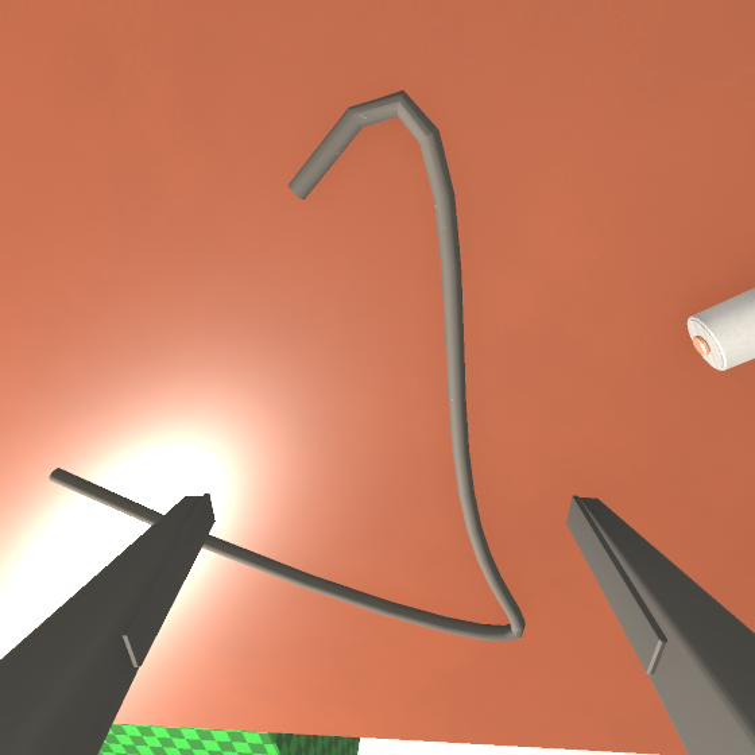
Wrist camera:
For the fingertips to be even with the point at (472, 697), the arm must advance 0.010 meters.
The point at (340, 527) lies to the gripper's left.
Pointing the fingers straight at the point at (45, 289) calls for a shift of 0.104 meters left and 0.056 meters up.
The approach-axis offset between the TCP and the point at (340, 527) is 0.017 meters.
